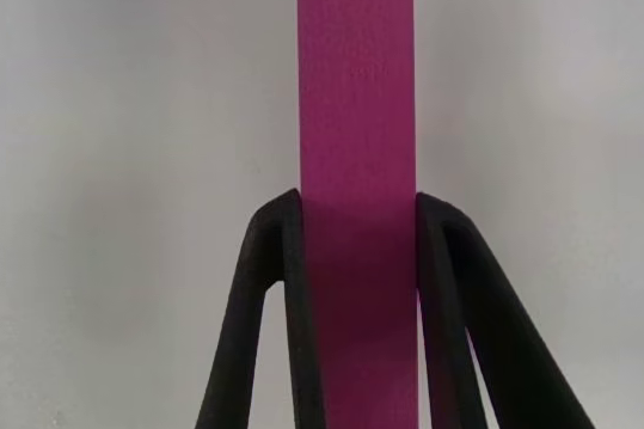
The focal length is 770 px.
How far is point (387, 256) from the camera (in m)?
0.123
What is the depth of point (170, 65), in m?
0.172
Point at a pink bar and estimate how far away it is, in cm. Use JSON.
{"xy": [351, 344], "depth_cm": 12.5}
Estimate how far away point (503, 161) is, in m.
0.175
